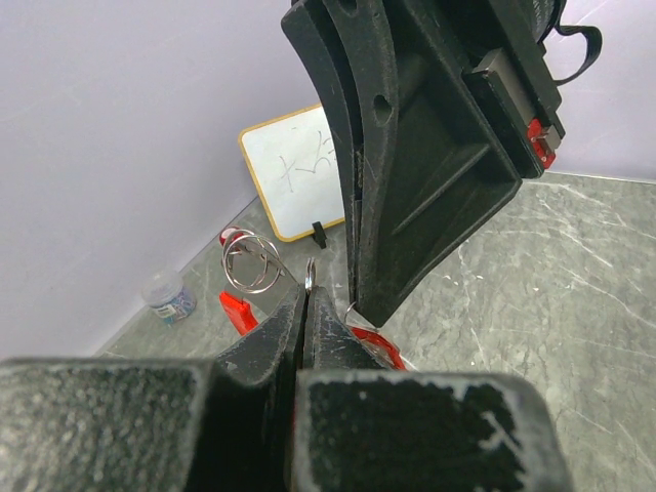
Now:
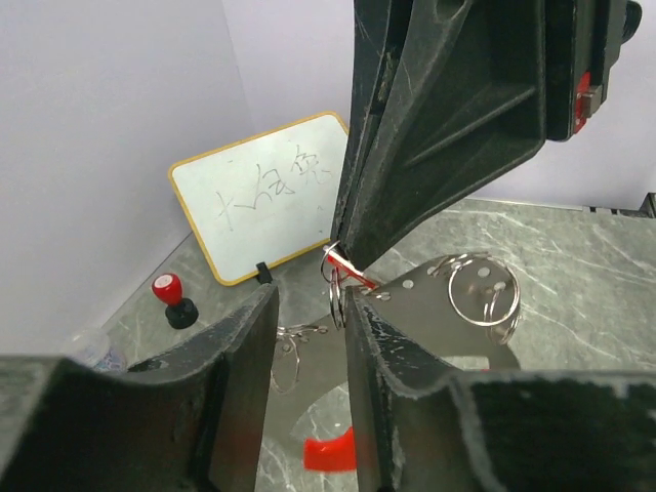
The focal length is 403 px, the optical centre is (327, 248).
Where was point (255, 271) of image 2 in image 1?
[311, 230]
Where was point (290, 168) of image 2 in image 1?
hidden
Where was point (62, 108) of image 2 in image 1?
[150, 77]
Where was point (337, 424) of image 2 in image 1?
hidden
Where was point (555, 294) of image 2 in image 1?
[610, 267]
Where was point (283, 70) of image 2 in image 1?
hidden
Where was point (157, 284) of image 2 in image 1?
[223, 235]
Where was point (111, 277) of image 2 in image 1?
[187, 230]
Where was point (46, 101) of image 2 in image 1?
[138, 72]
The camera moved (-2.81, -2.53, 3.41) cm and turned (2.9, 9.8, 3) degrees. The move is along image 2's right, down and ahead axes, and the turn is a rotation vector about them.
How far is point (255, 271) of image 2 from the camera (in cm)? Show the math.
Same point in image 1: (311, 230)
Lens distortion: small
Corrected for the turn = (311, 230) rotated by (-2.9, -9.8, -3) degrees = (240, 253)
Disparity in y = 253 - 271 = -18 px
Pixels from centre = 253 - 248 = 5 px
Depth = (focal length * move down - pixels from centre * move ahead) / disparity = (403 * (-2.53) - 5 * 3.41) / (-18) = (-1019.59 - 17.05) / (-18) = -1036.64 / (-18) = 57.6 cm
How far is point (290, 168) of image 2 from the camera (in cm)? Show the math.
Same point in image 1: hidden, so can't triangulate
Depth by eye ≈ 64.2 cm
